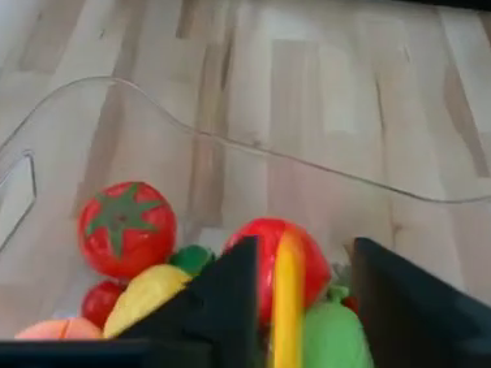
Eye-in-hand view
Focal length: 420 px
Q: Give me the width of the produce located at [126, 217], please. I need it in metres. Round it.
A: About 0.05 m
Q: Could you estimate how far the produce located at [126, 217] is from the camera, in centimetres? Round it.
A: About 23 cm
